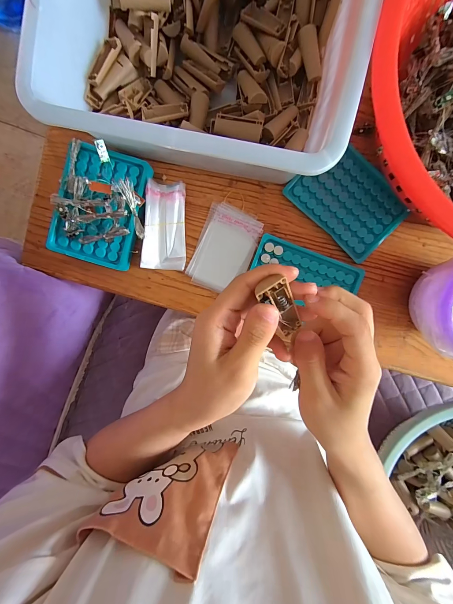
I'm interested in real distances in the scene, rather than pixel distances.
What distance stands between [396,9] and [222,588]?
1.411ft

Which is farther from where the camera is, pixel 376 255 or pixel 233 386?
pixel 376 255

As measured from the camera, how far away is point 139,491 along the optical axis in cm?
22.0

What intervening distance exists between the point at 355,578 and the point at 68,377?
448 millimetres

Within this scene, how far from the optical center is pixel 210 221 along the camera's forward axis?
342 millimetres

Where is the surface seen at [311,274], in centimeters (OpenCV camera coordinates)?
(10.5, -3.5, 33.3)

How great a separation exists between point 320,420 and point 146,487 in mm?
152

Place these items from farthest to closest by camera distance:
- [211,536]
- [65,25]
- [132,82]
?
1. [132,82]
2. [65,25]
3. [211,536]

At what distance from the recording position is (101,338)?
47.3 cm

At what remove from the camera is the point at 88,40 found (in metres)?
0.272

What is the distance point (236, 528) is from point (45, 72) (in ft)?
1.350

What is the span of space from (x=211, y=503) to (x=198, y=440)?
9.8cm

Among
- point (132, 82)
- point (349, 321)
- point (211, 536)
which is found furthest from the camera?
point (132, 82)

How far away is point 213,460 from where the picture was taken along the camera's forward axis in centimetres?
24.5

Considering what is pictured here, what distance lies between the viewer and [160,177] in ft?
1.107

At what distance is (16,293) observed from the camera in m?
0.305

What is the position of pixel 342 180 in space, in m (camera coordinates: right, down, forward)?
(0.142, -0.149, 0.328)

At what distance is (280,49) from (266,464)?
41.7 cm

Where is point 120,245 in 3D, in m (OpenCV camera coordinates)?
(-0.130, -0.069, 0.329)

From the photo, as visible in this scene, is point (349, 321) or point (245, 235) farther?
point (245, 235)

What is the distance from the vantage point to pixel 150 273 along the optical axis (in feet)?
1.157

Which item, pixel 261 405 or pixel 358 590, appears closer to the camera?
pixel 358 590

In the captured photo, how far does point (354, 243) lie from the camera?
1.092 ft
